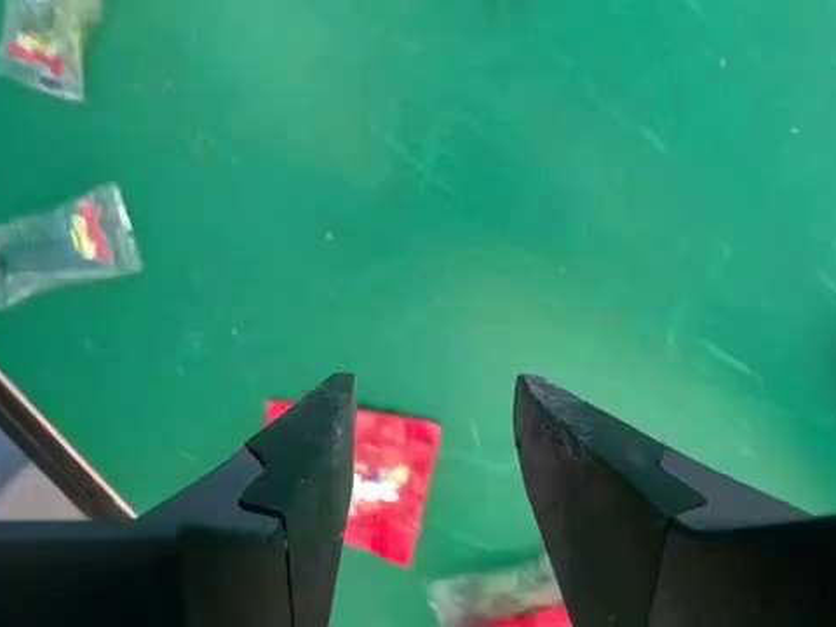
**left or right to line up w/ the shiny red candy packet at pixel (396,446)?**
left

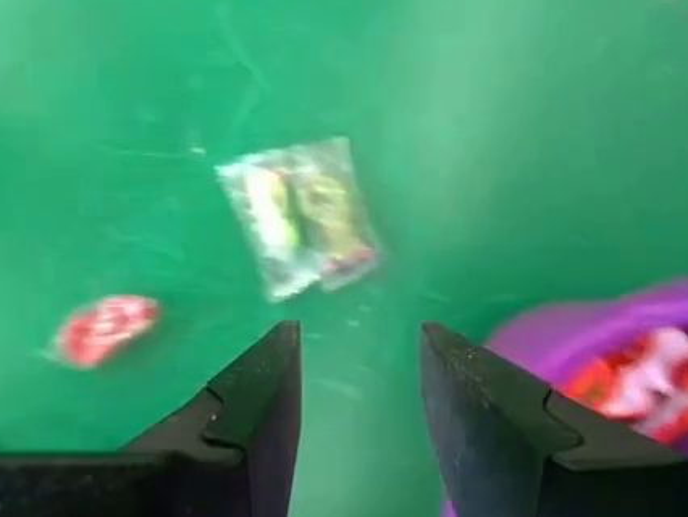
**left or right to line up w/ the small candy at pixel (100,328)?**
left

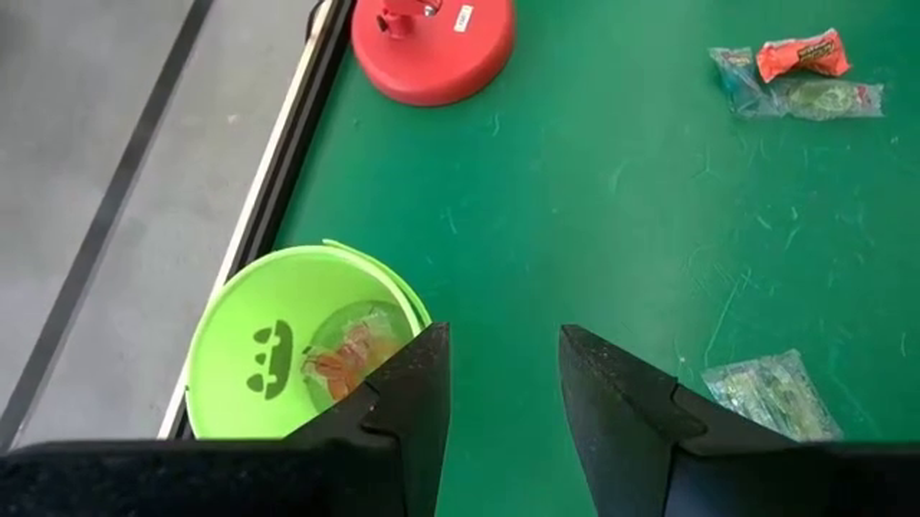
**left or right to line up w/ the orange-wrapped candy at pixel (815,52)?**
right

